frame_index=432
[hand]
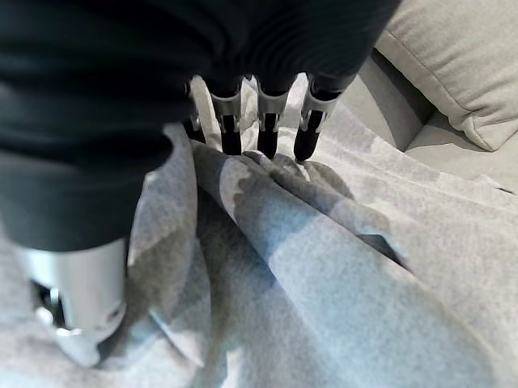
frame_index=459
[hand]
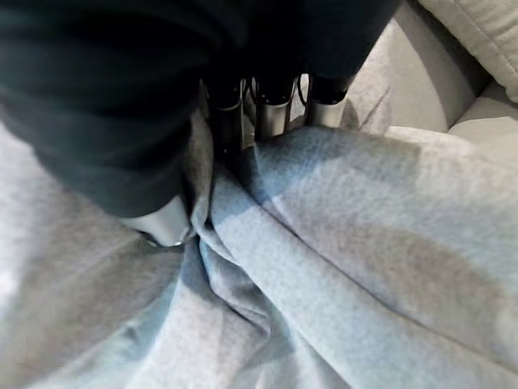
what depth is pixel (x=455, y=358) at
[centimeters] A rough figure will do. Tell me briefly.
Estimated at 8cm.
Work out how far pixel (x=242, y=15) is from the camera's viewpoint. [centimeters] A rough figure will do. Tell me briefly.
Around 5cm.
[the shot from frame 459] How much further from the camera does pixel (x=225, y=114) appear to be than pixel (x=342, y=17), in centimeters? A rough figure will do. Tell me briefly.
Roughly 4cm.
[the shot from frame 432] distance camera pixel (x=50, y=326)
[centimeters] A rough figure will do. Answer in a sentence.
Its depth is about 6cm.
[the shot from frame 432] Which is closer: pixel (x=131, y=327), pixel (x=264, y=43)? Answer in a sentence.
Pixel (x=264, y=43) is nearer.
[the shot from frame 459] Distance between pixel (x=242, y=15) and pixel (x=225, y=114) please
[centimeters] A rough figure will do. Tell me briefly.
Close to 4cm.
